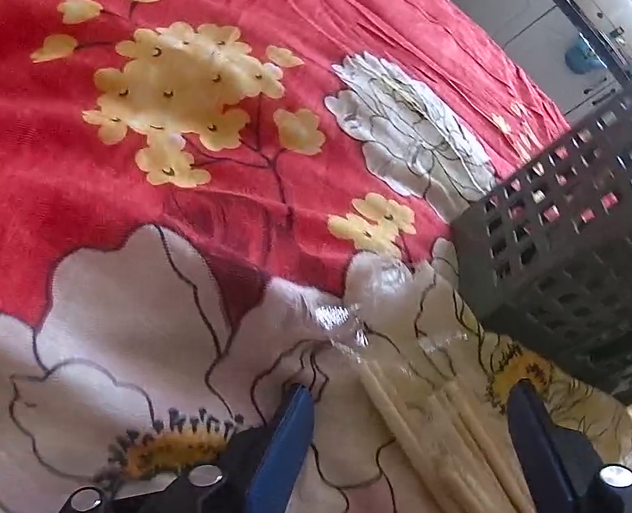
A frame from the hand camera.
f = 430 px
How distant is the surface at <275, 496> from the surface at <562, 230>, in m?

Just about 0.137 metres.

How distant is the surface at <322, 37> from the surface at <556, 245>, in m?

Just about 0.161 metres.

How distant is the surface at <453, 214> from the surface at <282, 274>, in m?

Just about 0.125 metres.

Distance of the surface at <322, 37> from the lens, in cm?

That's 21.2 centimetres.

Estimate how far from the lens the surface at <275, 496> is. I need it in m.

I'd say 0.082 metres.

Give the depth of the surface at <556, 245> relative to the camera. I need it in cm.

14.4 centimetres.

